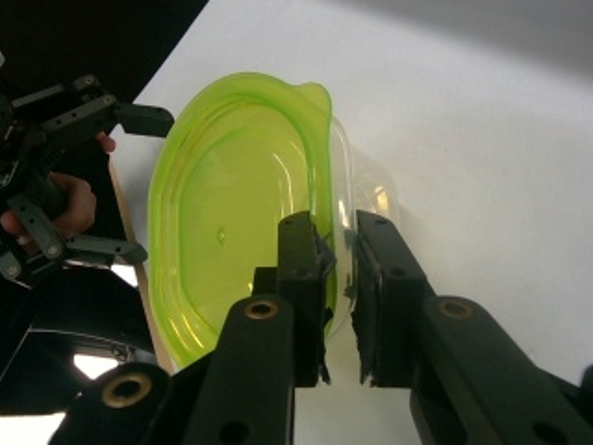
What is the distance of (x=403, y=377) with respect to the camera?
0.079 metres

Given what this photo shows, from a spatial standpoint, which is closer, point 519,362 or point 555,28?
point 519,362

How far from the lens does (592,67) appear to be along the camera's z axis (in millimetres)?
142

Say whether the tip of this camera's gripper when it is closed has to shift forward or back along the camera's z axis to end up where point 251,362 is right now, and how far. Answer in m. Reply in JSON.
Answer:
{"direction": "back", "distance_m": 0.052}

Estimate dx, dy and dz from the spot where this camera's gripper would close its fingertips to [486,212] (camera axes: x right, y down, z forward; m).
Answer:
(0.061, -0.010, 0.036)

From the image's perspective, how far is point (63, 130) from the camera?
0.955 ft

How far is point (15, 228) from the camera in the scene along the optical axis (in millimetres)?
286

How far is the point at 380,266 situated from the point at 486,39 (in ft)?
0.473

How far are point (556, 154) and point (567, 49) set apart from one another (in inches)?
1.73

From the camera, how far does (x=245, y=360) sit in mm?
60

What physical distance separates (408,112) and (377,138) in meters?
0.019

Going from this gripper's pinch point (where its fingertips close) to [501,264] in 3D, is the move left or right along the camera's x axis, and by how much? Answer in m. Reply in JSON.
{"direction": "right", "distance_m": 0.062}

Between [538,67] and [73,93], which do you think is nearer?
[538,67]

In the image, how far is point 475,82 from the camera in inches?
6.71

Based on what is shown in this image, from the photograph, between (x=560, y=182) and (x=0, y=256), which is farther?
(x=0, y=256)

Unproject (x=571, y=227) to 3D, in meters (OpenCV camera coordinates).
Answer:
(0.089, 0.002, 0.129)

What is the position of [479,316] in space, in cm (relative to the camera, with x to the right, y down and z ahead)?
(3.2, 1.6, 6.9)

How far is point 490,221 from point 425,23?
113 millimetres

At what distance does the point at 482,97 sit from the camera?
166 mm

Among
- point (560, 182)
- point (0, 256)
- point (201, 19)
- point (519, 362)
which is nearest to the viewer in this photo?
point (519, 362)

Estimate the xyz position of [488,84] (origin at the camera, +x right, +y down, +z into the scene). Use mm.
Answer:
(80, -57, 166)

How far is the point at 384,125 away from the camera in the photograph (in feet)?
0.640

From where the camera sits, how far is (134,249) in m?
0.281

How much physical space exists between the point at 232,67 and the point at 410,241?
22.0 cm

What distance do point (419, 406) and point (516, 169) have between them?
10.7cm

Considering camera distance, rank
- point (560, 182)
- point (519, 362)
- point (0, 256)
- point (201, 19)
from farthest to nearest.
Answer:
1. point (201, 19)
2. point (0, 256)
3. point (560, 182)
4. point (519, 362)

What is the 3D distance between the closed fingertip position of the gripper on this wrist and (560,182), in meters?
0.087
